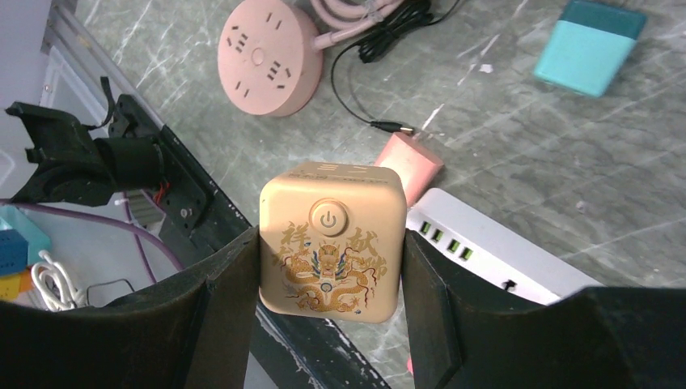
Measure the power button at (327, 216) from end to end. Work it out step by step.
Actual span ≈ 1.3 cm
Endpoints: (317, 206), (341, 230)
Span in pixels = √((341 − 317)² + (230 − 206)²) = 34 px
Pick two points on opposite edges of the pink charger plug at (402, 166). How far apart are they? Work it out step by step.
Actual span ≈ 4.2 cm
Endpoints: (382, 152), (428, 185)
Span in pixels = √((428 − 382)² + (185 − 152)²) = 57 px
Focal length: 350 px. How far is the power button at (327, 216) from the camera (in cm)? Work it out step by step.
Distance from the camera = focal length × actual span ÷ span in pixels = 350 × 1.3 ÷ 34 = 13.4 cm
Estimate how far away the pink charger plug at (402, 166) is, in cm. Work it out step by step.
Distance from the camera = focal length × actual span ÷ span in pixels = 350 × 4.2 ÷ 57 = 25.8 cm
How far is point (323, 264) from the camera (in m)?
0.134
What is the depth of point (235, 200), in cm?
38.6
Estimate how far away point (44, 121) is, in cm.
31.2
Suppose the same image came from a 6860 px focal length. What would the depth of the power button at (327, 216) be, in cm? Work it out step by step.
Distance from the camera = focal length × actual span ÷ span in pixels = 6860 × 1.3 ÷ 34 = 262.3 cm
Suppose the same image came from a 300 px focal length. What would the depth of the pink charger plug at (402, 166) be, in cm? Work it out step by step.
Distance from the camera = focal length × actual span ÷ span in pixels = 300 × 4.2 ÷ 57 = 22.1 cm
